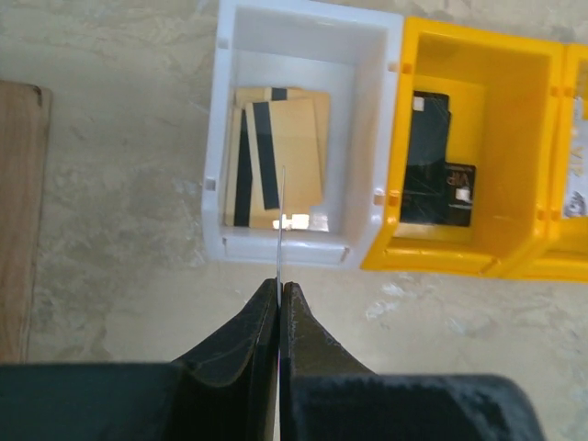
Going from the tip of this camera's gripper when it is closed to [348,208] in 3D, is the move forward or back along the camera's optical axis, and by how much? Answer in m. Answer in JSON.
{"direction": "forward", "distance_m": 0.166}

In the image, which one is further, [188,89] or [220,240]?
[188,89]

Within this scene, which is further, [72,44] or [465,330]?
[465,330]

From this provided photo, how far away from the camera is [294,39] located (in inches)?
11.41

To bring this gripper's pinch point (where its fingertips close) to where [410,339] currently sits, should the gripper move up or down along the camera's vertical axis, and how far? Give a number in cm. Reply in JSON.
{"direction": "down", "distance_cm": 8.3}

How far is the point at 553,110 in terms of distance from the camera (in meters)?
0.275

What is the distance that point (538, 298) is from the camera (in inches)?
14.50

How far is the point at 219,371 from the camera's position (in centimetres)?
7.0

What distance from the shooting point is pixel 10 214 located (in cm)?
30.3

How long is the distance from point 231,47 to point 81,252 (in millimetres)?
203

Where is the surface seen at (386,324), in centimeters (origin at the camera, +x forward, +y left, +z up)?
(35.3, -8.4, -9.4)

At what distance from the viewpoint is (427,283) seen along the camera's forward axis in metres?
0.355

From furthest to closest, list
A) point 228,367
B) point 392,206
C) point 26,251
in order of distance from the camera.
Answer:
1. point 26,251
2. point 392,206
3. point 228,367

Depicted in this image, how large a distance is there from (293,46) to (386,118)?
99 mm

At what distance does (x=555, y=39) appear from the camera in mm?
354

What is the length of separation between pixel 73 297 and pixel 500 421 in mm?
355

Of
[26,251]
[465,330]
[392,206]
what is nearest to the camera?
[392,206]

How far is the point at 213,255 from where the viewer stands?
29.6cm

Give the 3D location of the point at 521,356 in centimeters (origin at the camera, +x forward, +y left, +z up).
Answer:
(37.0, -21.9, -13.1)

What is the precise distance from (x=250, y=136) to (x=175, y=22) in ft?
0.362

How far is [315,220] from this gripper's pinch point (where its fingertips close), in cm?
18.5

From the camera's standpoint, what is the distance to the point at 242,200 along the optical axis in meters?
0.317

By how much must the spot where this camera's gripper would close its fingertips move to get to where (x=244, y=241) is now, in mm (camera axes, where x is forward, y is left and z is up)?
(143, 32, 10)

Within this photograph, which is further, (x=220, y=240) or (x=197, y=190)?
(x=197, y=190)

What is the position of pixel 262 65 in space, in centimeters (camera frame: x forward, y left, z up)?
(32.1, 2.6, 12.5)

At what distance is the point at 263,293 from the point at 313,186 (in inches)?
8.14

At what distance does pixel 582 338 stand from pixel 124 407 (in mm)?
466
